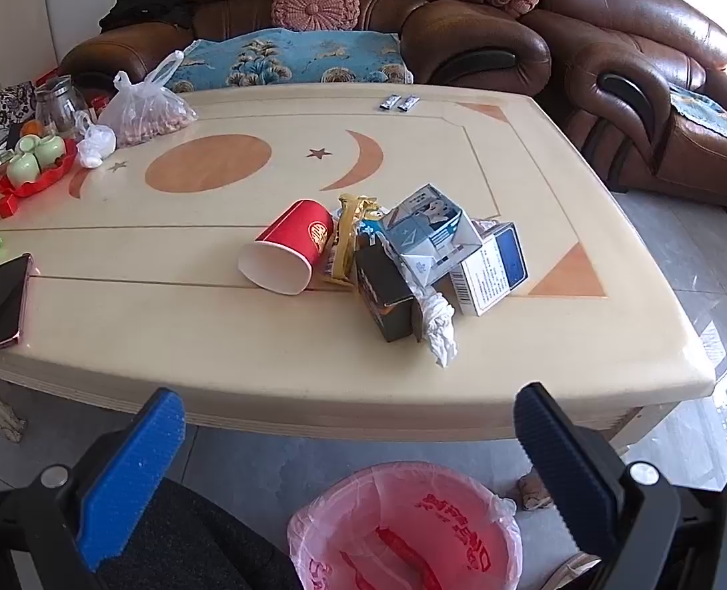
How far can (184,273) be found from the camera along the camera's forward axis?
1.365 ft

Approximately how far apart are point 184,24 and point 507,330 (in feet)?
6.17

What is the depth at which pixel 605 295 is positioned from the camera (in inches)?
15.71

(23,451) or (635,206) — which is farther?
(635,206)

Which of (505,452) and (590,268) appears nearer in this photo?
(590,268)

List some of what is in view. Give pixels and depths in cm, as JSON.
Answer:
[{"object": "phone", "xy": [1, 305], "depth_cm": 34.8}, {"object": "dark box", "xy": [386, 287], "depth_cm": 33.1}, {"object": "bin", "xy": [406, 562], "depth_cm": 59.3}, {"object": "crumpled white tissue", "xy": [438, 325], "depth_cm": 33.6}, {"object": "desk", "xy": [151, 354], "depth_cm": 34.2}, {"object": "tipped red paper cup", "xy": [285, 251], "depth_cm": 35.7}]

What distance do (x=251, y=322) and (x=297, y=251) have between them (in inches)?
3.14

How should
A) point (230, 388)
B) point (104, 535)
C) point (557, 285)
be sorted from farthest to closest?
point (557, 285) → point (230, 388) → point (104, 535)

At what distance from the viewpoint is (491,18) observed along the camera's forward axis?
104.0 centimetres

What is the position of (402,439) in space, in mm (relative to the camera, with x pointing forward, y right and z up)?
(368, 37, -135)

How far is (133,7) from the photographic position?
1.25 meters

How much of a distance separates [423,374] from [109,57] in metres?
1.60

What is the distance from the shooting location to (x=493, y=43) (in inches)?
42.16

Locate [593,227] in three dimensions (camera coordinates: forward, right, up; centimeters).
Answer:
(48.4, 31.0, 8.7)

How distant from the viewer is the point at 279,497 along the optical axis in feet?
2.24

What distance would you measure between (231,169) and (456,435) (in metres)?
0.48

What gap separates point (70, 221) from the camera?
49.2cm

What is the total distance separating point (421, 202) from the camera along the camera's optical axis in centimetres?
35.8
